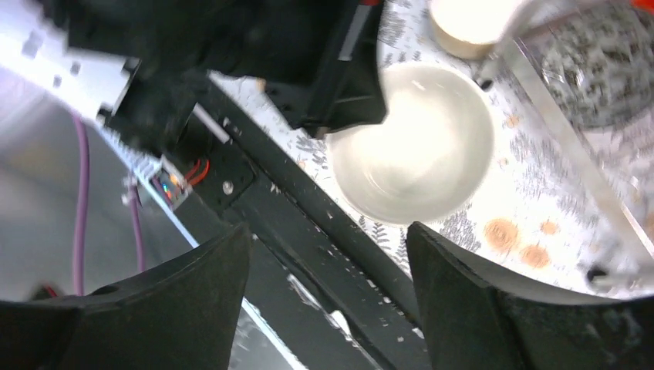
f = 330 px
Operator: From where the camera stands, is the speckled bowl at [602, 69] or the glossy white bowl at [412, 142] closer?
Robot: the glossy white bowl
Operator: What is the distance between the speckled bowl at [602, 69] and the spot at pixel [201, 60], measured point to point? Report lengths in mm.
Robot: Somewhere around 407 millimetres.
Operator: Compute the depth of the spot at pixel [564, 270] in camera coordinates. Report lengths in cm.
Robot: Roughly 36.2 centimetres.
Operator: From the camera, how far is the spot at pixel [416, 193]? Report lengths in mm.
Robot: The spot at pixel [416, 193] sits about 260 millimetres away.
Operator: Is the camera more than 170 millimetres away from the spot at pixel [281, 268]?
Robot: Yes.
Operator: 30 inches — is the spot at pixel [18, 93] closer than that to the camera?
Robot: Yes.
